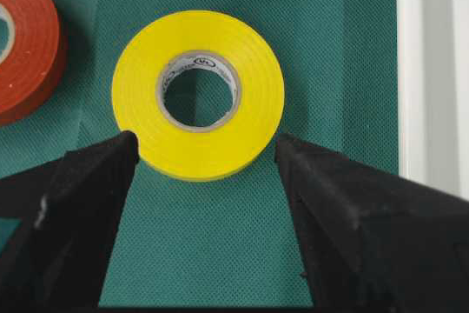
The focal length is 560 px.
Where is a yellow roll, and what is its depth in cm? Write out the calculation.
Position in the image: (188, 40)
Endpoints: (148, 25), (250, 162)
Size in pixels = √((250 - 148)² + (162 - 25)²) = 171 px
Physical size ≈ 7.4 cm
Distance = focal length · physical size / size in pixels = 560 · 7.4 / 171 = 24.2 cm
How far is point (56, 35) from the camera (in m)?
0.243
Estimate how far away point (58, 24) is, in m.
0.244
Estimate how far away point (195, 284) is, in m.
0.241
